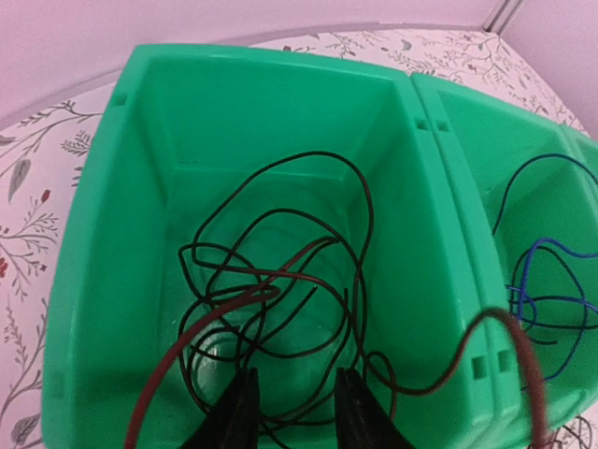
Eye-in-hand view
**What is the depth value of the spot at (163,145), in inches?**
Depth: 5.6 in.

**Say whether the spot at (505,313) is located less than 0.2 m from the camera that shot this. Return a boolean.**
true

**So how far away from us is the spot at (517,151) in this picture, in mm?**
It's about 160 mm away.

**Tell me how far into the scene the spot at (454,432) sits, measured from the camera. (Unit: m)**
I'd say 0.072 m.

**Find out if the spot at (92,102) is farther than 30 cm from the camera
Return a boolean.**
false

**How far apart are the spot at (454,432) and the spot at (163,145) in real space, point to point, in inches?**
6.5 in or so.

